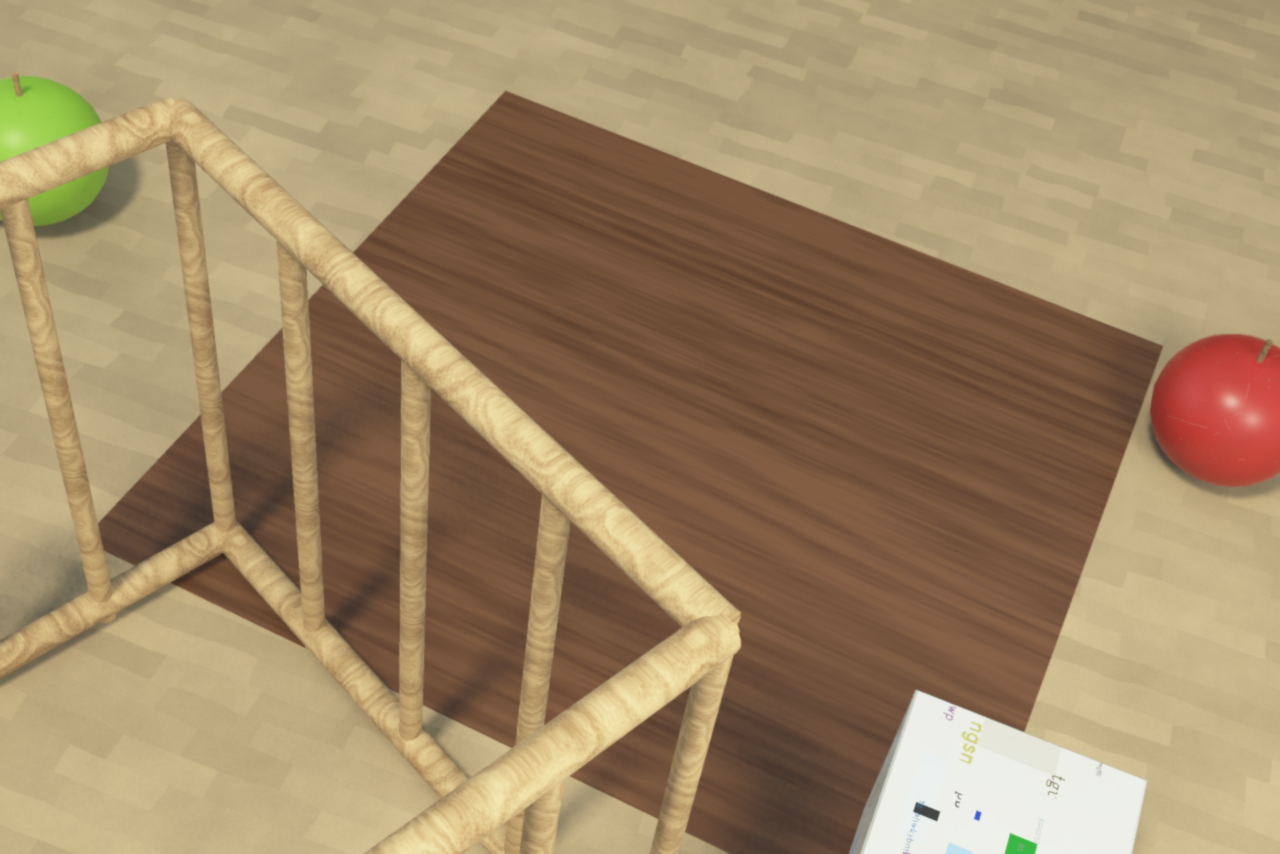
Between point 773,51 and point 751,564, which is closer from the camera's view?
point 751,564

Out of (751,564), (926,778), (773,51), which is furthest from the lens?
(773,51)

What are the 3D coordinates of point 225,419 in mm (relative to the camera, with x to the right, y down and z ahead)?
(-154, -3, 605)

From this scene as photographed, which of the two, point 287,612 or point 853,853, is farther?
point 287,612

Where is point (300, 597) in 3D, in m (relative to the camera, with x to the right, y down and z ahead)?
(-0.113, 0.057, 0.542)

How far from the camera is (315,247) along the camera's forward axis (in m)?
0.396

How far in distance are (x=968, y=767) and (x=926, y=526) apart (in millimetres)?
163

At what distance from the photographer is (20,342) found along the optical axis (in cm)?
62.0

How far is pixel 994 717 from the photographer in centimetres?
55.5

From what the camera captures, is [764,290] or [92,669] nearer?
[92,669]

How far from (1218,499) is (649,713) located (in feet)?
1.263

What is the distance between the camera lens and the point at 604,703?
0.318 meters

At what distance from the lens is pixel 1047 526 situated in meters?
0.616

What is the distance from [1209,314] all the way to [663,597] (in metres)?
0.448

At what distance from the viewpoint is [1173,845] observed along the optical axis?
530 mm

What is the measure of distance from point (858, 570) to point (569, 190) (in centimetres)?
22.8

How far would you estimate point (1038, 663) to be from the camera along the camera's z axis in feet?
1.878

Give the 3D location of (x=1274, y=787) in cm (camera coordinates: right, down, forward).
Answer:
(21.4, 12.2, 54.9)

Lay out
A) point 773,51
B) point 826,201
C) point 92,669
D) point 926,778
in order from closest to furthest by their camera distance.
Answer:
1. point 926,778
2. point 92,669
3. point 826,201
4. point 773,51

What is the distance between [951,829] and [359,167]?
15.91 inches

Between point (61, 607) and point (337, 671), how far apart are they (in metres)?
0.092

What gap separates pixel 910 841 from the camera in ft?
1.444

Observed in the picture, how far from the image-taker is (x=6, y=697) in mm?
518
